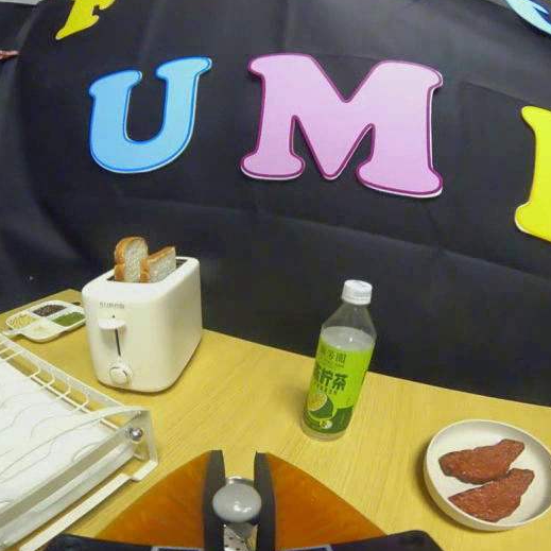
Can I get the width of the green drink bottle, in metres? A rough figure will do. Answer in JSON.
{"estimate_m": 0.06}

The metal spoon vs the small condiment tray, which is nearer the lens? Answer in JSON.
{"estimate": "metal spoon"}

How far from the camera would you say the green drink bottle is, in metres? A rough figure will do. Answer in JSON.
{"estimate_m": 0.35}

